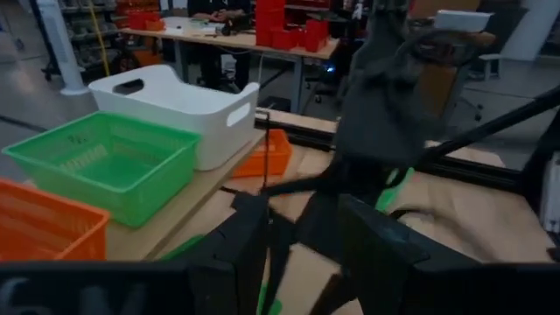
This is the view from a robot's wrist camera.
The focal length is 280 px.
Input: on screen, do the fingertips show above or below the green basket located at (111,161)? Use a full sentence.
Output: The fingertips appear below the green basket located at (111,161) in the photo.
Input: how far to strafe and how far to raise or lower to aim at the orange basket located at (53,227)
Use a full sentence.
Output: Getting the TCP in line with the orange basket located at (53,227) takes 194mm to the left and 72mm down.
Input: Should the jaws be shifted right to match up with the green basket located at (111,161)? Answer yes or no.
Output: no
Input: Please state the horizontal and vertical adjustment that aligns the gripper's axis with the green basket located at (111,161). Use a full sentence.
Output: The alignment correction needed for the green basket located at (111,161) in the end effector's frame is 229mm to the left and 69mm down.
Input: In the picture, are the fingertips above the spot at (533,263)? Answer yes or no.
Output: Yes.
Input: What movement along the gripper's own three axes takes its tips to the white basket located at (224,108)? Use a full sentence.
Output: I can touch the white basket located at (224,108) with my fingertips by moving 75mm to the left, 2mm up and 220mm forward.
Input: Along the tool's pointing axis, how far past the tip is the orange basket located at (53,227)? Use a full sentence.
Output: Moving straight along its axis, the tool tip reaches the level of the orange basket located at (53,227) after 97mm.
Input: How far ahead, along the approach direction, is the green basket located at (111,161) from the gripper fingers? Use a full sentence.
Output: Along where the gripper points, the separation between its tips and the green basket located at (111,161) is 241mm.
